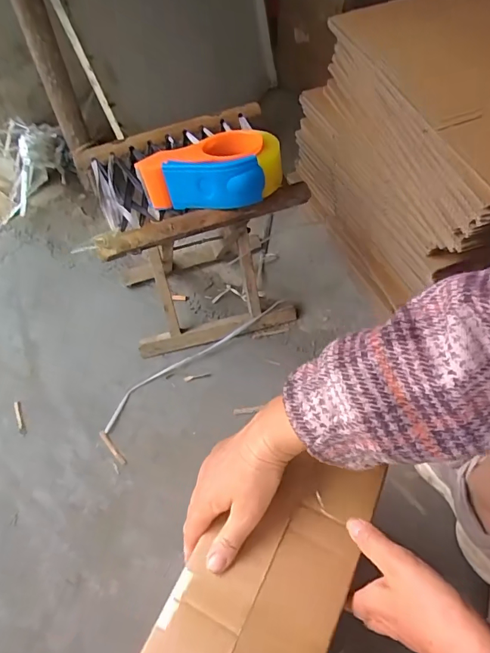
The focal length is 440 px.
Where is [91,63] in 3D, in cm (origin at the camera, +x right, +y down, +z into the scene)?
(-23.3, -39.9, 66.8)

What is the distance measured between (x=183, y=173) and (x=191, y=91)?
1.24 metres

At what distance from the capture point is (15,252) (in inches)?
34.85

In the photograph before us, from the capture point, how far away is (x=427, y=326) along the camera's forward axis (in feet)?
1.01

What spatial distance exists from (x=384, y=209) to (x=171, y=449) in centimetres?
48.1

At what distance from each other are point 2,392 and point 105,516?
276 millimetres

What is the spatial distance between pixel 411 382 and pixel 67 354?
621mm

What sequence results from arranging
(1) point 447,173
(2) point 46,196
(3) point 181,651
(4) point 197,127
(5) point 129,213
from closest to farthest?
(3) point 181,651
(1) point 447,173
(5) point 129,213
(4) point 197,127
(2) point 46,196

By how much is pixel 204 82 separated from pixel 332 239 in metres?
1.03

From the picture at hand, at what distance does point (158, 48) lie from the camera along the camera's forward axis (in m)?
1.35

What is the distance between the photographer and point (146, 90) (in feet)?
5.10

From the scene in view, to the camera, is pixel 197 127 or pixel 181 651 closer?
pixel 181 651

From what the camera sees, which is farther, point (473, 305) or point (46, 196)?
point (46, 196)

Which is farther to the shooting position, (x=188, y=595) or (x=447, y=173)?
(x=447, y=173)

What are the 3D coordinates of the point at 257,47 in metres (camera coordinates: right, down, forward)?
(0.034, -0.783, 1.236)

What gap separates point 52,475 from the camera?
0.65m

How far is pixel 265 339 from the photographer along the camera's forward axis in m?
0.77

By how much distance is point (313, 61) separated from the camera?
111.2 centimetres

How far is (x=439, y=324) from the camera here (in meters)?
0.30

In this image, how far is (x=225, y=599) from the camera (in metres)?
0.35

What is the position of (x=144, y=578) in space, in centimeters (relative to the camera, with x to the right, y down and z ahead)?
(-13.2, 33.1, 57.9)

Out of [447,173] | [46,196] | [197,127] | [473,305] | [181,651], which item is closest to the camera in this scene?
[473,305]

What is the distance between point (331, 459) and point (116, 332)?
53.8 cm
